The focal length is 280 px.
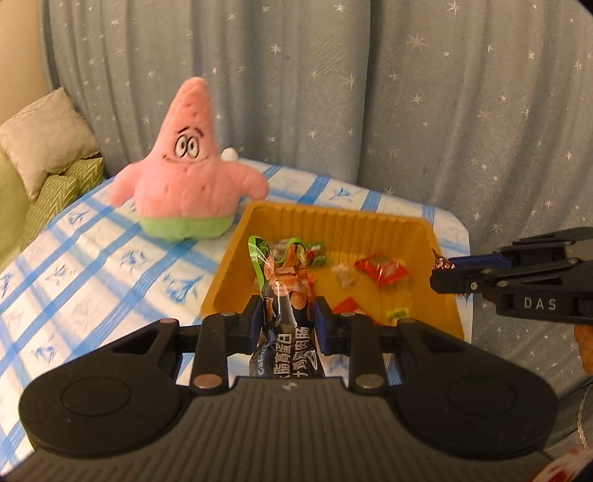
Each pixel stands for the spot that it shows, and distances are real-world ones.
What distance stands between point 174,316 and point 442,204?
56.3 centimetres

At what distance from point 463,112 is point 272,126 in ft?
1.579

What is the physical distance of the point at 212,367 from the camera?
0.218 feet

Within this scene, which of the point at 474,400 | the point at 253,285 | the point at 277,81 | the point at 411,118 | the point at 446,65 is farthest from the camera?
the point at 277,81

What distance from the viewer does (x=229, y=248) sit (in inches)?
12.97

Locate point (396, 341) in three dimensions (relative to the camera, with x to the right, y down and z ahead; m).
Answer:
(0.038, 0.038, 0.087)

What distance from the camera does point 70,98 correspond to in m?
0.902

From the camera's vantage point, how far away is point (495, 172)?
0.443m

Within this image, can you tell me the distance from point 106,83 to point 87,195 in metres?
0.594

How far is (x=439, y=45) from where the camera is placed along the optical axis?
0.382 metres

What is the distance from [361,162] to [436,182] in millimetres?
186

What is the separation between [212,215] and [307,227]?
139mm

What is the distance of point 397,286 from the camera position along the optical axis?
1.209 feet

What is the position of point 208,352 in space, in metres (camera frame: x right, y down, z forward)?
(-0.024, 0.035, 0.074)

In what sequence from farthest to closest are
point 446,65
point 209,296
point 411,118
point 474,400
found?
point 411,118 > point 446,65 > point 209,296 > point 474,400

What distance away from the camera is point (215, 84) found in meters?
0.607

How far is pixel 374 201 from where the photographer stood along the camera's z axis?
534 mm

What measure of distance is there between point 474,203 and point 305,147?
402mm

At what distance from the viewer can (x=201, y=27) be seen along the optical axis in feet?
1.716

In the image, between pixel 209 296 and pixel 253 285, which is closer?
pixel 209 296

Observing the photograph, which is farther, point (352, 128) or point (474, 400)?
point (352, 128)

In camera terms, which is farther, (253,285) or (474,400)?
(253,285)

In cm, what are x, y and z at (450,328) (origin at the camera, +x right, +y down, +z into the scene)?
(17.2, 10.0, 24.6)
